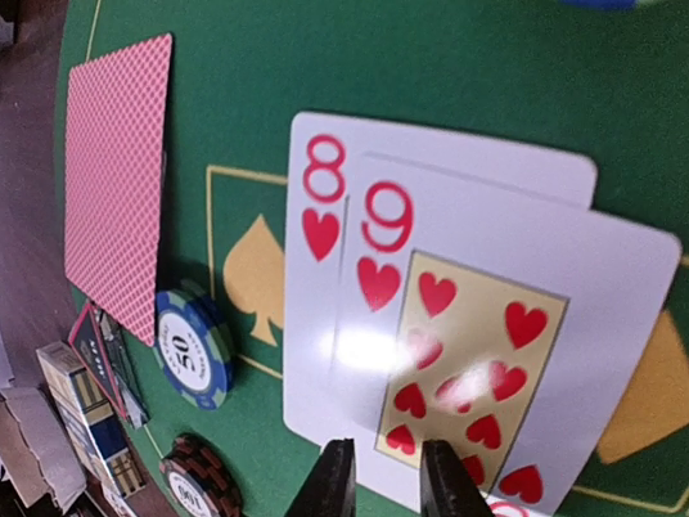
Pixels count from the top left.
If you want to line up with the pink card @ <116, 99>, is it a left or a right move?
left
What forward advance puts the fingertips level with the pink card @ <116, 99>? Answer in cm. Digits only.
7
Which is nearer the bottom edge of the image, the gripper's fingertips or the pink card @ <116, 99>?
the gripper's fingertips
